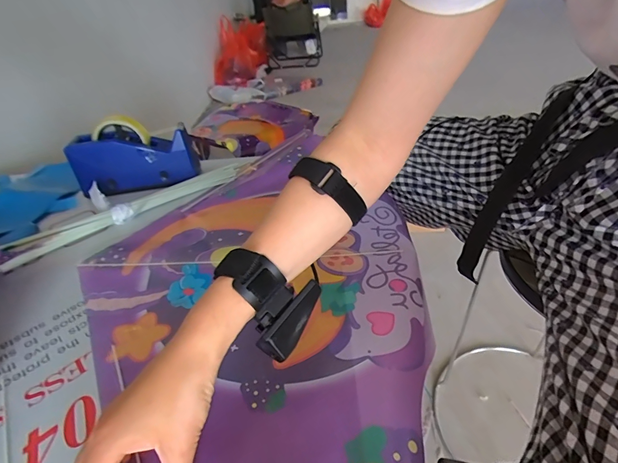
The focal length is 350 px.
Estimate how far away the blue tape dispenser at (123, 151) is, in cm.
63.3
